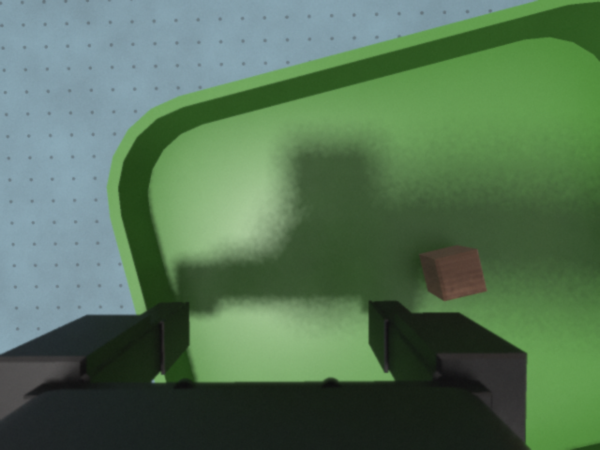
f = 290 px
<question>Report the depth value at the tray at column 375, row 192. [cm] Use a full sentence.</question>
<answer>Seen from the camera, the tray at column 375, row 192 lies at a depth of 16.3 cm.</answer>
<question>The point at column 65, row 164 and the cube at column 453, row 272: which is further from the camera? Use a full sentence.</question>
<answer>Of the point at column 65, row 164 and the cube at column 453, row 272, the more remote from the camera is the point at column 65, row 164.</answer>
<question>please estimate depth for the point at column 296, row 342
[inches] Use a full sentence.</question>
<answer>The distance from the camera to the point at column 296, row 342 is 6.6 in.</answer>
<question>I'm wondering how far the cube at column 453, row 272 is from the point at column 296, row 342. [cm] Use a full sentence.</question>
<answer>The segment joining the point at column 296, row 342 and the cube at column 453, row 272 has a length of 9.3 cm.</answer>
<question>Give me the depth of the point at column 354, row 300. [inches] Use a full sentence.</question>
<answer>The depth of the point at column 354, row 300 is 6.5 in.</answer>
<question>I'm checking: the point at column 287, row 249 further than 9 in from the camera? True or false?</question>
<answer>False.</answer>
